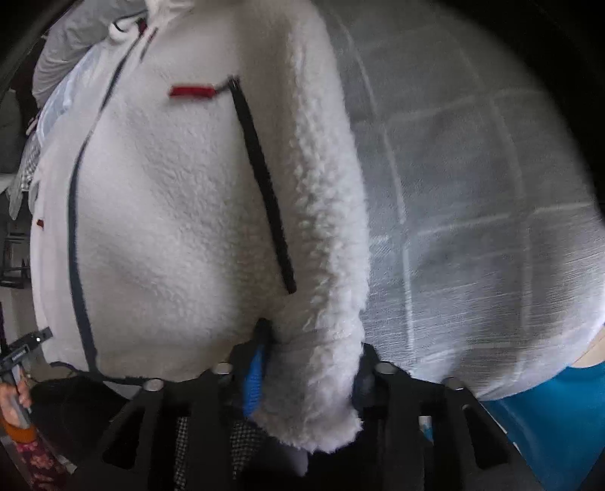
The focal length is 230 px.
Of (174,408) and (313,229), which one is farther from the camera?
(313,229)

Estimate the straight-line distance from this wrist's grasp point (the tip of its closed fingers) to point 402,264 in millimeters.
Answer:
70

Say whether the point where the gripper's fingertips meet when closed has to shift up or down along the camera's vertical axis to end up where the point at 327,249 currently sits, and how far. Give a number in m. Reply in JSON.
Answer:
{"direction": "up", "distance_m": 0.042}

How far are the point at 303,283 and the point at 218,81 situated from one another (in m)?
0.131

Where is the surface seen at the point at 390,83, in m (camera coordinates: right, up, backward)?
(0.060, 0.122, -0.113)

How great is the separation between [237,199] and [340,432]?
4.94 inches

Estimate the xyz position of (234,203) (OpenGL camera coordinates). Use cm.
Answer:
(-3.6, 3.2, -11.5)

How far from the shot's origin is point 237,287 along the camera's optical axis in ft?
0.401

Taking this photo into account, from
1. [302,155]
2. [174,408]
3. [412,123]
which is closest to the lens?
[174,408]

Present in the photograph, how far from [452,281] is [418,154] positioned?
3.28 inches

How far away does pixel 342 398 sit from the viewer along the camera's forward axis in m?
0.087

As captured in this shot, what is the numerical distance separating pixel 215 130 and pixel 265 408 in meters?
0.150

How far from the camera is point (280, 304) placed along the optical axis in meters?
0.114

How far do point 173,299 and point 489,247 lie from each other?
0.201 m

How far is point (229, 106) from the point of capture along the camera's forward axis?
10.5 centimetres

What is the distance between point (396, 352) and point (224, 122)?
0.180 metres

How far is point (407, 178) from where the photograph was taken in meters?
0.126

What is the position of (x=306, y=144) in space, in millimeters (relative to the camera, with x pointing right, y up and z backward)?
(2, 52, -92)

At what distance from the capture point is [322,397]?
0.087 metres

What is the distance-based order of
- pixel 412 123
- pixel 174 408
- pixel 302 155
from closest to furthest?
pixel 174 408 → pixel 302 155 → pixel 412 123

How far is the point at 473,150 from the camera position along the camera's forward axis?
0.104 meters

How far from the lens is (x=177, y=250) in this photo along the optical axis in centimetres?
11.6

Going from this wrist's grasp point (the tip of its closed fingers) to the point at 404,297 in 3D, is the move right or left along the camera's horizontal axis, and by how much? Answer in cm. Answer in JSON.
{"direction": "right", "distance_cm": 6.4}

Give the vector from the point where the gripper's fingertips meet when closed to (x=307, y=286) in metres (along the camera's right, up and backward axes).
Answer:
(0.001, 0.026, 0.026)

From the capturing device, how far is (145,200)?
110 mm

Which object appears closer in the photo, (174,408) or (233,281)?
(174,408)

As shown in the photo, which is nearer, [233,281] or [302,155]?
[302,155]
